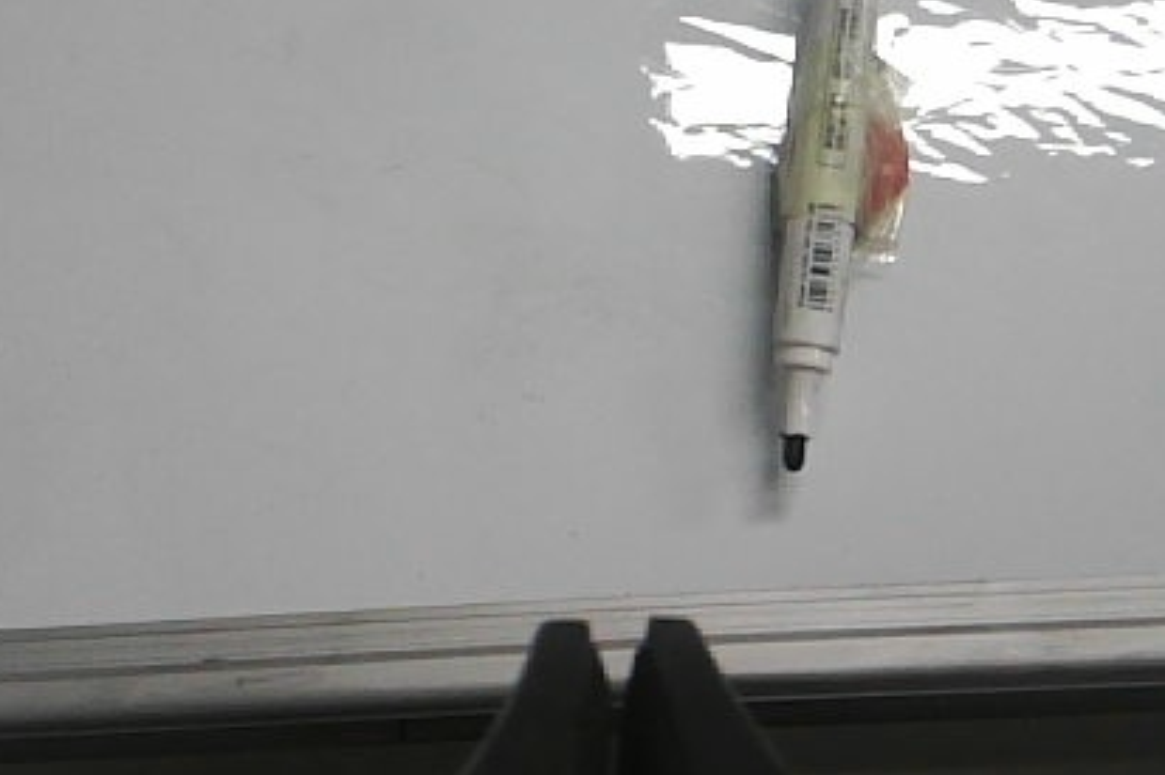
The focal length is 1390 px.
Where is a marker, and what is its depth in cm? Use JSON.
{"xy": [822, 167], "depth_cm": 30.1}
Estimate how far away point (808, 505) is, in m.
0.301
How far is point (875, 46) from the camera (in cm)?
31.9
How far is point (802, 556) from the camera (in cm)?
29.8
